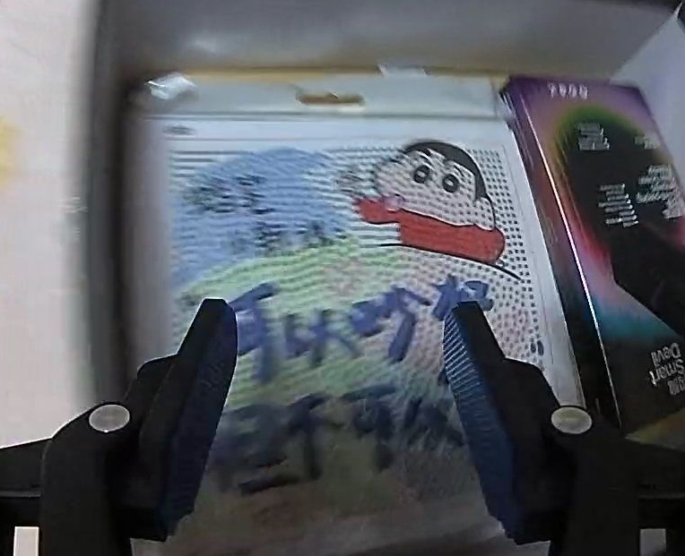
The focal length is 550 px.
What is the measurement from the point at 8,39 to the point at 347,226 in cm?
18.6

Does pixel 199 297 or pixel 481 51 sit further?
pixel 481 51

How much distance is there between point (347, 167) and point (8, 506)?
6.81 inches

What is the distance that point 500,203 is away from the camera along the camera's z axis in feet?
0.741

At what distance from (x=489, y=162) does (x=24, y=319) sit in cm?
20.3

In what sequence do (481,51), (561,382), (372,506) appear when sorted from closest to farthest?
(372,506)
(561,382)
(481,51)

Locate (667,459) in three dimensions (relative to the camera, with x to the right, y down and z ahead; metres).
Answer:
(0.051, 0.032, 0.075)

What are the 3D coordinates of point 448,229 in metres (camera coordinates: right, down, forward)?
(0.042, -0.019, 0.216)

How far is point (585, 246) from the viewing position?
0.776 ft

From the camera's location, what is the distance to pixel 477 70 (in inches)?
10.21

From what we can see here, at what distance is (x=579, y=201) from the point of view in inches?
9.56

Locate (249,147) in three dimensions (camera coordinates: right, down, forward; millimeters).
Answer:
(-36, -50, 206)

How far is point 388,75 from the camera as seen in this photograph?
240 mm

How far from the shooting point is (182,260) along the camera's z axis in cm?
18.8

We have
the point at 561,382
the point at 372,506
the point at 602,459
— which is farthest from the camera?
the point at 561,382

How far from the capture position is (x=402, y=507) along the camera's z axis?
7.30 inches

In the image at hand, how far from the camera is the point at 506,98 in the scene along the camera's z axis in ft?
0.832

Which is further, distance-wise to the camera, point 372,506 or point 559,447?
point 372,506

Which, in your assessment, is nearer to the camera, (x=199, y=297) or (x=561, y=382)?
(x=199, y=297)

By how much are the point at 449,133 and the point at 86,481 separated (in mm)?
203

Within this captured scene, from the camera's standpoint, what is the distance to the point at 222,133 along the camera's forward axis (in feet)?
0.674

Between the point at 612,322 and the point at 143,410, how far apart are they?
0.205 m

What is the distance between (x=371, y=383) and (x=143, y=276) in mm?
88
